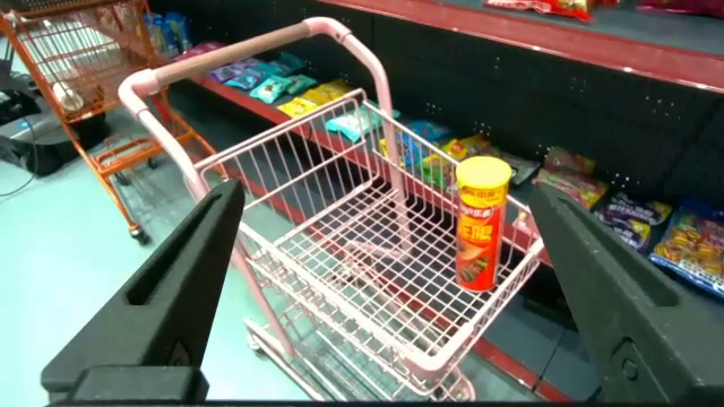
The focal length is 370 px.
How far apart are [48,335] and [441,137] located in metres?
1.467

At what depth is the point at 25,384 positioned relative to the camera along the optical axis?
3.756ft

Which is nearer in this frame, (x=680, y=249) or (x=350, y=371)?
(x=680, y=249)

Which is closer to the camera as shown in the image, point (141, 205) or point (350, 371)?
point (350, 371)

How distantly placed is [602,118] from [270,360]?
1079mm

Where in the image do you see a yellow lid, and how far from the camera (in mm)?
(484, 172), 470 mm

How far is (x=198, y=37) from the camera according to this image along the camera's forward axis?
1.765 m

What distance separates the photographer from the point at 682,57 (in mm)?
467

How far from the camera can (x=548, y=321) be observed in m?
1.051

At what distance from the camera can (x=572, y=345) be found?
3.292 ft

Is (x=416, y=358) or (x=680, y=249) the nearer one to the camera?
(x=416, y=358)

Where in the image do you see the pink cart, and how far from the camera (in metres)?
[226,54], 0.604 metres

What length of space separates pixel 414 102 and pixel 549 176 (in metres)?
0.465

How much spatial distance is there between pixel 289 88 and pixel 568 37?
0.912 m

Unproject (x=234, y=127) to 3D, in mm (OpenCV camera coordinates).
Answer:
(-618, -400, 1808)

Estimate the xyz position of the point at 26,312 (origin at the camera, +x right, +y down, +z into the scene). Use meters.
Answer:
(-1.204, 0.376, 1.317)

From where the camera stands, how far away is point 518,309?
3.542 feet

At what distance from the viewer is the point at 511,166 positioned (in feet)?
3.116

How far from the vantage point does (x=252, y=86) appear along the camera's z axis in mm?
1278
